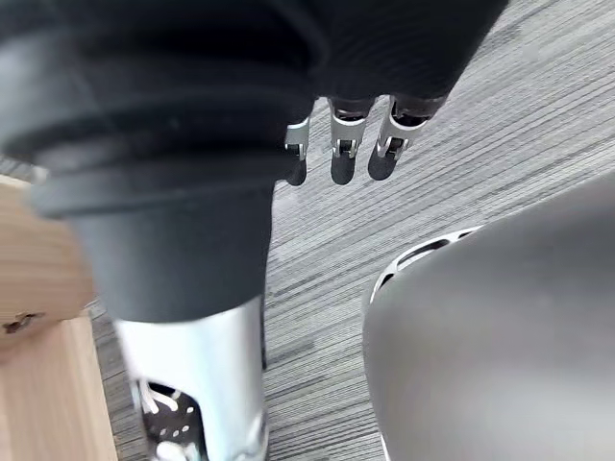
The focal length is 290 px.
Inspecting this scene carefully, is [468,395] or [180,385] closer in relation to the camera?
[180,385]

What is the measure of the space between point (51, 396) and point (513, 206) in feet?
4.15

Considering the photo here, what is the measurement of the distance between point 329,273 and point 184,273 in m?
0.63

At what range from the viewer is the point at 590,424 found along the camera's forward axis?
84 mm

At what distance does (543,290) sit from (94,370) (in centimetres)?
108.0

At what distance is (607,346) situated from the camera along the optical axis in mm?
90

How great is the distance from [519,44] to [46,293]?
1206 millimetres

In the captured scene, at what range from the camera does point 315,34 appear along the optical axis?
4.6 centimetres

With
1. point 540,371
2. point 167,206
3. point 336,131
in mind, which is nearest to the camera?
point 167,206

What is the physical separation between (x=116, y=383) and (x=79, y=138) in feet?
3.40

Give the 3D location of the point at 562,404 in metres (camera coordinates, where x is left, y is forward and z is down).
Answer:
(-0.084, 0.091, 0.052)

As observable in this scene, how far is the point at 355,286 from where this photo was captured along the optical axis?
25.23 inches

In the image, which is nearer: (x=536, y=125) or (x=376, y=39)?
(x=376, y=39)

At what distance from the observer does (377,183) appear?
0.66 meters

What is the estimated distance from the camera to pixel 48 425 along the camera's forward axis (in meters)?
0.81

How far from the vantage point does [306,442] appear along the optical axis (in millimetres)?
627

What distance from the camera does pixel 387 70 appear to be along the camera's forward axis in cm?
6.0

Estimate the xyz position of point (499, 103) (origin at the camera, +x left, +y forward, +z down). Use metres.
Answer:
(-0.406, 0.586, -0.282)

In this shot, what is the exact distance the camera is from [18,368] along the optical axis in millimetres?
851

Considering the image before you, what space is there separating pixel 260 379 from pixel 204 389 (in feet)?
0.04

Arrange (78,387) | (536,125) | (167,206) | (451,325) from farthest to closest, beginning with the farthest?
(78,387) > (536,125) > (451,325) > (167,206)

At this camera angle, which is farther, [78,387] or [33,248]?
[78,387]

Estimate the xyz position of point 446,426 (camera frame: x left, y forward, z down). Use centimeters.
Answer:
(-5.8, 11.4, 7.3)
